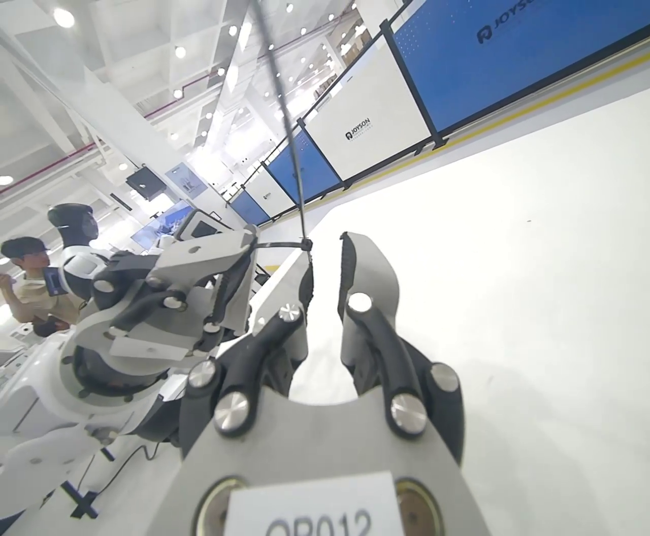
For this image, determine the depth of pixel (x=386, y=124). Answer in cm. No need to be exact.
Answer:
218cm
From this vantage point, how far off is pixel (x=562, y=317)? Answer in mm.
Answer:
168mm
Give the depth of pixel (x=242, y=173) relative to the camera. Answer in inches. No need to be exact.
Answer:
204in
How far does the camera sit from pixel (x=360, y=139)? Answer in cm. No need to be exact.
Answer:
243cm
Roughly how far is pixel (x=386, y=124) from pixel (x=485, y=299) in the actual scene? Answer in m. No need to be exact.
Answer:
2.37m
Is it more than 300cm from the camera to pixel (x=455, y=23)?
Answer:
no
